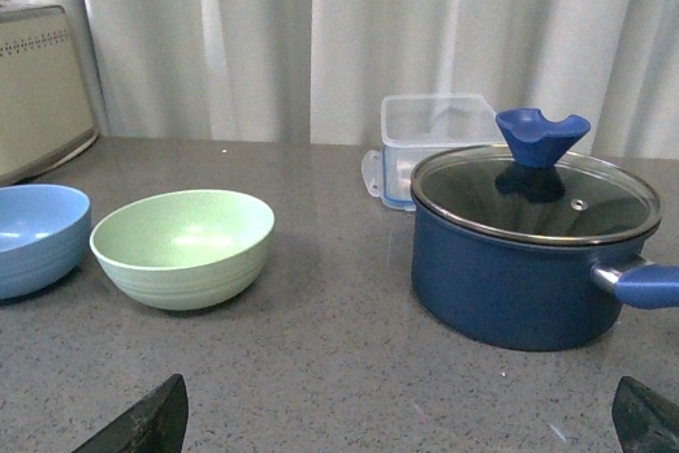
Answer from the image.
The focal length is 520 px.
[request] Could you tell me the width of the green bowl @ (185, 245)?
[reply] The green bowl @ (185, 245) is roughly 12 cm across.
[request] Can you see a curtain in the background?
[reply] Yes, a white one.
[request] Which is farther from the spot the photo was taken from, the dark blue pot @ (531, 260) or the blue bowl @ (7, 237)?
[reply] Depth comparison of the dark blue pot @ (531, 260) and the blue bowl @ (7, 237): the farther is the blue bowl.
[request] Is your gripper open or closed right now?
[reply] It's open.
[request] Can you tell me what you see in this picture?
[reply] A blue bowl, a pale green bowl, a dark blue pot with a glass lid and a clear plastic container sit on a grey speckled counter, with a cream-coloured object at the left and a white curtain behind.
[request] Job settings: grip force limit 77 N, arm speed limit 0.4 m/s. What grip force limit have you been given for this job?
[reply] The grip force limit is 77 N.
